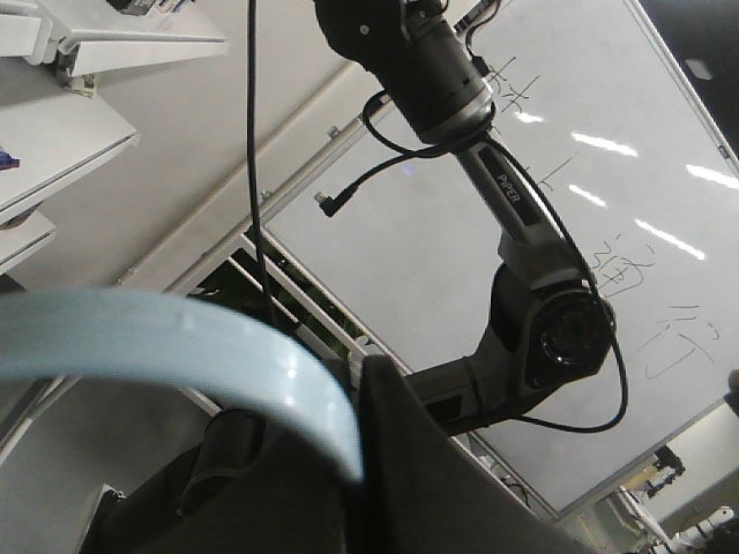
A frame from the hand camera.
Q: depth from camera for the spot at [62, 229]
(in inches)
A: Approximately 60.4 in.
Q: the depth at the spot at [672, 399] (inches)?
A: I'd estimate 57.4 in.
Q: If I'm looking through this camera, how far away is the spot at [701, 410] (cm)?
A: 147.4 cm, roughly.
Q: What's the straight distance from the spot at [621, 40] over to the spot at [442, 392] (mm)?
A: That's roughly 1020 mm.
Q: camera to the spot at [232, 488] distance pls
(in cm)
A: Somewhere near 6.9 cm.
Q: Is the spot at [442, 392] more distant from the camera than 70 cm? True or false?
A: false
